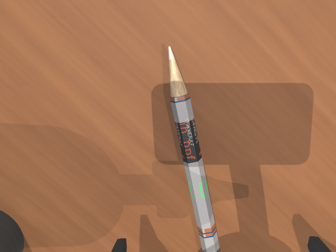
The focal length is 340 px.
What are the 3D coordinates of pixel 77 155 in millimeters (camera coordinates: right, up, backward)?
(-45, -15, -172)

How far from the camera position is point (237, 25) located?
15.1cm

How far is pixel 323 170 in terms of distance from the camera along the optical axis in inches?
6.68

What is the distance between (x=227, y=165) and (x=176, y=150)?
0.027 m

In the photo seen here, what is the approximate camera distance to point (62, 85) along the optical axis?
0.532 ft

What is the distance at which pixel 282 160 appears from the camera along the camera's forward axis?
0.554ft

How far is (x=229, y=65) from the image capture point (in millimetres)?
157

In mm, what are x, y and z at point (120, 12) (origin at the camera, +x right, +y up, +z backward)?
(-21, 50, -152)

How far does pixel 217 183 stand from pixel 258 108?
0.044 metres

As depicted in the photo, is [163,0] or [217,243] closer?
[163,0]

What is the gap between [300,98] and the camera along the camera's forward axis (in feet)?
0.523

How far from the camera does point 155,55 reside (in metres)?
0.156

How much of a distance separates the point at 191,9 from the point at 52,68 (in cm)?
7.0

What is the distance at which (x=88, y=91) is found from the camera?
16.2 centimetres

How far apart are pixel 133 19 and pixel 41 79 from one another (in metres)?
0.052
